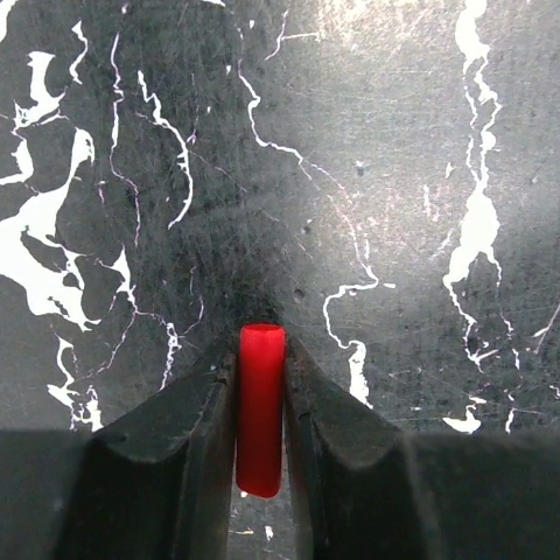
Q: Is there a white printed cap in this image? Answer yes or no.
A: no
